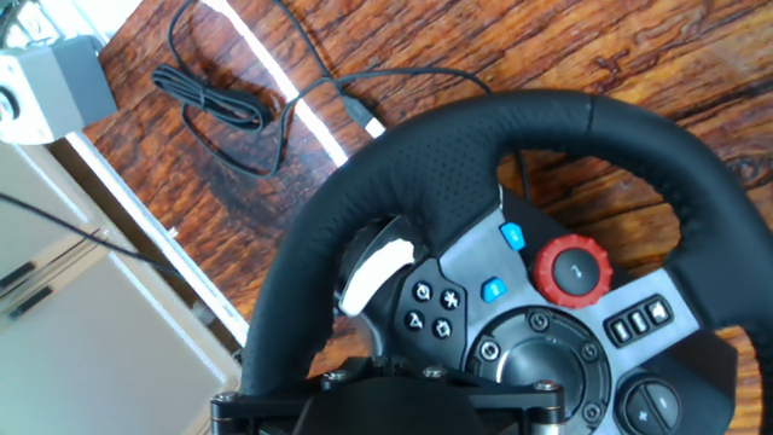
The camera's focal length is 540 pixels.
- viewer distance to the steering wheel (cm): 25.3
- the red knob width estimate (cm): 3.6
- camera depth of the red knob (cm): 25.6
